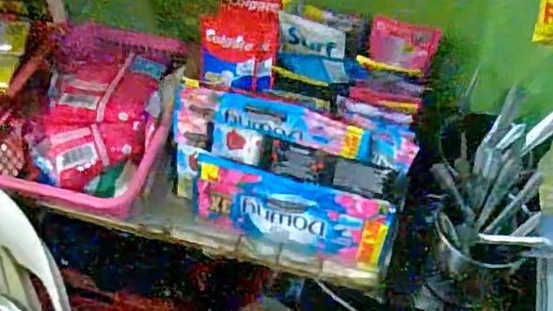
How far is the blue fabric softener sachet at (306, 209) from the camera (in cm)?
71.0
